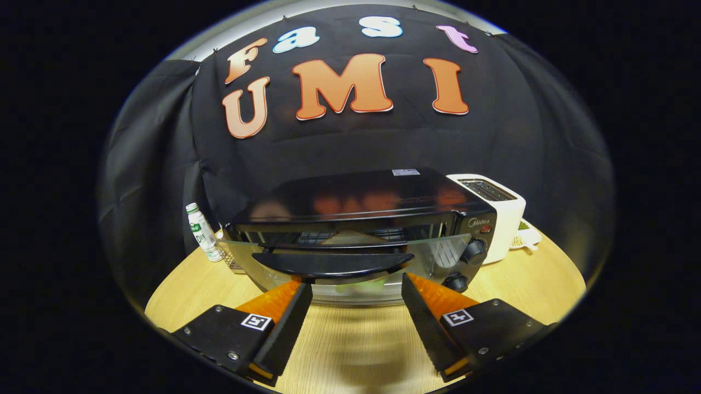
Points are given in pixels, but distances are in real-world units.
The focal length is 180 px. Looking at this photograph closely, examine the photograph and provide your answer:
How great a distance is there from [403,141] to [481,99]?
40.6cm

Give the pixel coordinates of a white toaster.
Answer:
[501, 213]

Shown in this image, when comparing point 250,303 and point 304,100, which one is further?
point 304,100

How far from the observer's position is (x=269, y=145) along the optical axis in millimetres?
587

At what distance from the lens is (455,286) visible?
0.173 meters

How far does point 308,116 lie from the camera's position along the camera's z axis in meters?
0.531

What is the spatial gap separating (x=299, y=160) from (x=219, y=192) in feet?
1.614

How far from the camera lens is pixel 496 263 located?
9.73 inches

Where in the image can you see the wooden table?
[351, 340]

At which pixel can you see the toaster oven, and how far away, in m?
(361, 219), 0.156 m

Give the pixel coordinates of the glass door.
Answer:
(438,258)

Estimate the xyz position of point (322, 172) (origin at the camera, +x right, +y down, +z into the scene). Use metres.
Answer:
(-0.115, -0.127, 0.608)

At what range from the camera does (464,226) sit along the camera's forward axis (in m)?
0.145

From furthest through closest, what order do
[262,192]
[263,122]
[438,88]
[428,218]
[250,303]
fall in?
[262,192] → [263,122] → [438,88] → [428,218] → [250,303]

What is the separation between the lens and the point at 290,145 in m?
0.580

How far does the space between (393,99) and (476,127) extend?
0.329 m

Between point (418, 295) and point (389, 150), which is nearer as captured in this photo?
point (418, 295)

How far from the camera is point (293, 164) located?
608 millimetres

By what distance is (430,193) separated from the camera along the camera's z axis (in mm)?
197

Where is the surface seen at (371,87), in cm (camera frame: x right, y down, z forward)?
(5.2, -44.4, 47.3)

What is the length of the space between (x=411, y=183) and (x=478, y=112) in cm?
56.4

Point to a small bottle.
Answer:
[201,231]
